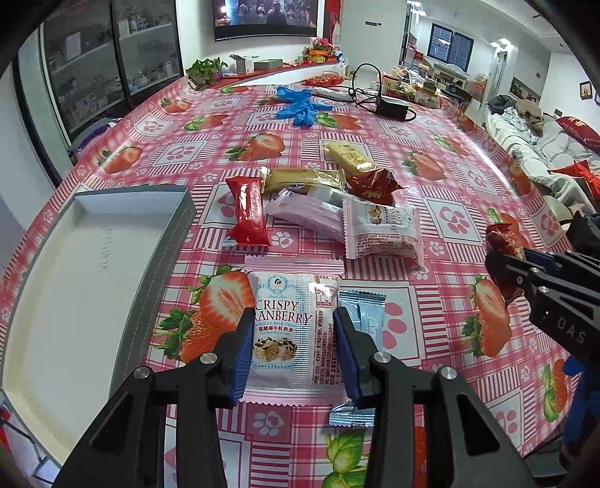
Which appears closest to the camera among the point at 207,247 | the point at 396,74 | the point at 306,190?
the point at 207,247

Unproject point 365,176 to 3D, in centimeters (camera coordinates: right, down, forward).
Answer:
(7.4, -8.2, 22.1)

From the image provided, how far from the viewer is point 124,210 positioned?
215 millimetres

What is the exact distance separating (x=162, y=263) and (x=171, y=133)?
0.329 m

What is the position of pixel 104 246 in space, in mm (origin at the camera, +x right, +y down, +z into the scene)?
(-209, -11, 190)

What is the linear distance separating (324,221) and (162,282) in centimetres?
14.7

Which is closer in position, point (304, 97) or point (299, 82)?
point (304, 97)

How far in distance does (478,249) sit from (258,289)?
0.249m

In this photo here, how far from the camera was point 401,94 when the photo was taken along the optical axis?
0.934 metres

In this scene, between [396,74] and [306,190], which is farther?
[396,74]

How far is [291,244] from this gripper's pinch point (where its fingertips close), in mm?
83

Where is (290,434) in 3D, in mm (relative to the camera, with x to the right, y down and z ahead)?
(-2, 113, 115)

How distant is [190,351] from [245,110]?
45.1 cm

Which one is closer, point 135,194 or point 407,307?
point 407,307

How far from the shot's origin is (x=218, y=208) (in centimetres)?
22.3

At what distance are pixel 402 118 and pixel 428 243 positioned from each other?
0.373 metres

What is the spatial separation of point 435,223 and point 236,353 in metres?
0.242

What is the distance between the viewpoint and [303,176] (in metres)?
0.235

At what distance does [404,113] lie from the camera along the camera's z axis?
40.0 centimetres

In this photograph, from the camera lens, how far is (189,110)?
0.425m

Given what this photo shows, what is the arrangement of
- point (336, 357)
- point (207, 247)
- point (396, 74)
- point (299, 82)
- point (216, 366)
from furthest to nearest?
point (299, 82) → point (396, 74) → point (207, 247) → point (336, 357) → point (216, 366)

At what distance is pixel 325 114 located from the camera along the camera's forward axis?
1.253ft

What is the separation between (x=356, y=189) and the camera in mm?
232

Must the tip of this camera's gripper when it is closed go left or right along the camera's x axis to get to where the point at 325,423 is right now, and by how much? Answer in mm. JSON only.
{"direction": "right", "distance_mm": 20}

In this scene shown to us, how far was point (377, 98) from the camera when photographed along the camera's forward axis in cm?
38.6

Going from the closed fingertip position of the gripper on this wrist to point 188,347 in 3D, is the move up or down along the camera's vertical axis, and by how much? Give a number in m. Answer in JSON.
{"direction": "down", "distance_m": 0.032}

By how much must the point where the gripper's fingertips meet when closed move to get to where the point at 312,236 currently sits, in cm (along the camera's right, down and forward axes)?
(1.6, -5.2, 7.6)
